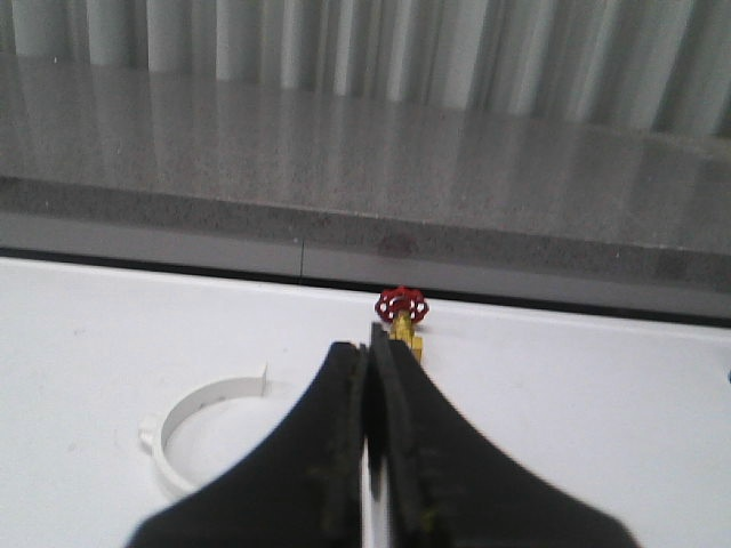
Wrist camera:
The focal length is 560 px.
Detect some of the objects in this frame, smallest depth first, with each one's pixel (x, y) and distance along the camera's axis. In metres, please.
- white plastic ring: [155, 433], 0.387 m
- red and yellow valve: [402, 307], 0.545 m

